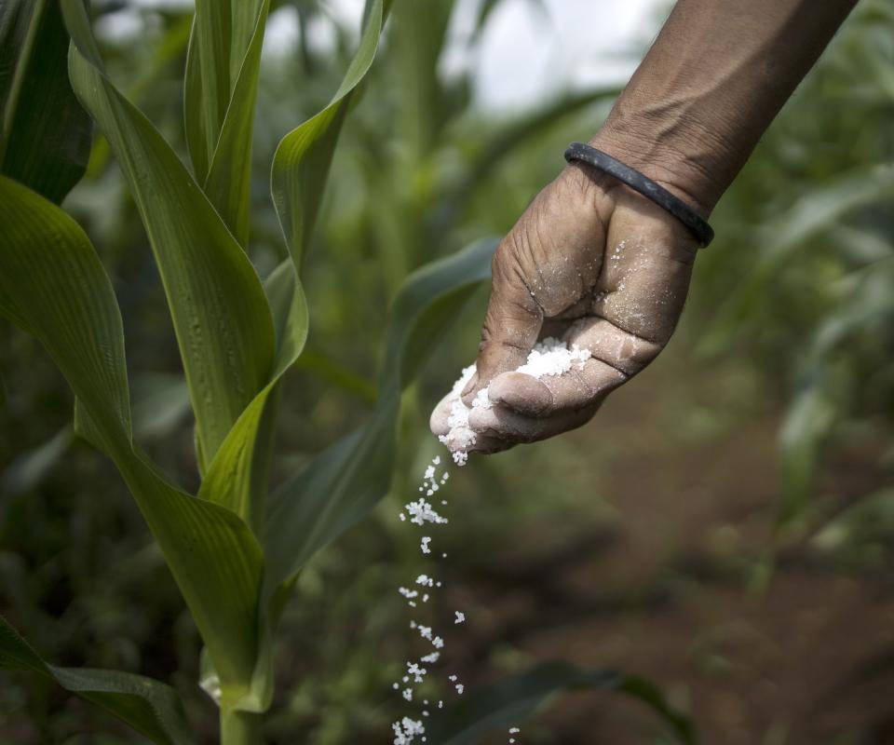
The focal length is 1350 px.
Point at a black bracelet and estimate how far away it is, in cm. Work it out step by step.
Position in the image: (643, 187)
Edge pixels: (573, 142), (712, 234)
Size in pixels = sqrt((712 - 573)**2 + (234 - 142)**2) = 167 px
Physical size ~ 7.0 cm
Depth = focal length * physical size / size in pixels = 1350 * 7.0 / 167 = 56.6 cm
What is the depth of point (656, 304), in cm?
57.3
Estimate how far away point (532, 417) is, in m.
0.558
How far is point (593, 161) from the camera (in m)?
0.571
